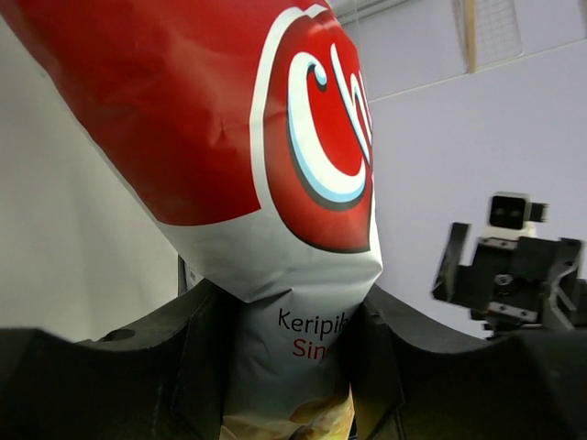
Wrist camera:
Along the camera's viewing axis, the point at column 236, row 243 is 81 millimetres out.
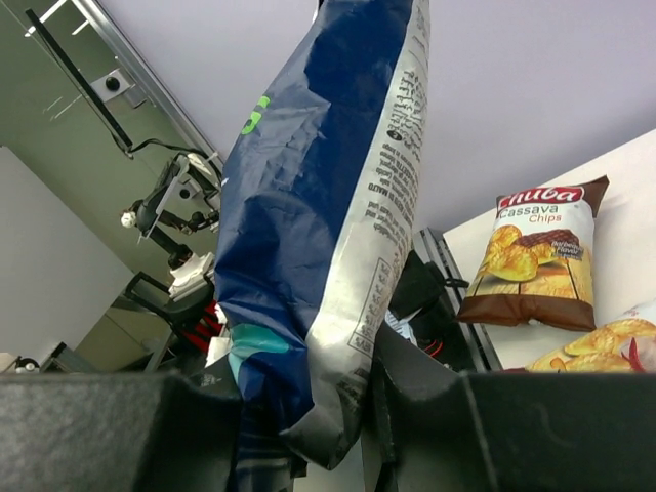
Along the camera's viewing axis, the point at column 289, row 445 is 85 millimetres out.
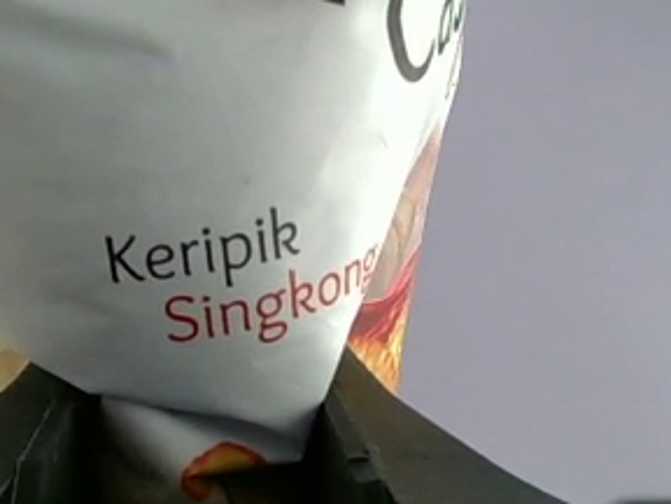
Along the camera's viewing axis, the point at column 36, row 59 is 82 millimetres out.
